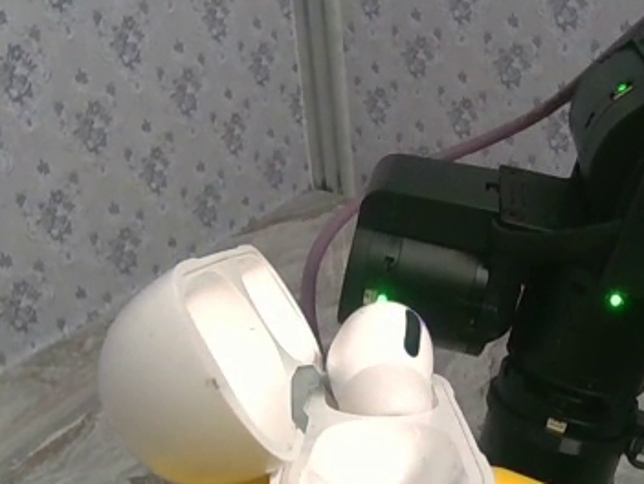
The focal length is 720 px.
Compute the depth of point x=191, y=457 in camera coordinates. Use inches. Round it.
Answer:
Around 3 inches.
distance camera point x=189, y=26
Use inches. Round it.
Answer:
I'd say 29 inches.
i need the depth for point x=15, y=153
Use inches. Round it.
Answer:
About 24 inches.
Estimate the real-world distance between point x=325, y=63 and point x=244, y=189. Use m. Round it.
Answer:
Close to 0.19 metres.
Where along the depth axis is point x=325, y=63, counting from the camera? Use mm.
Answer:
Looks like 893 millimetres.
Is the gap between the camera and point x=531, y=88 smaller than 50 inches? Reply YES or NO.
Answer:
YES.
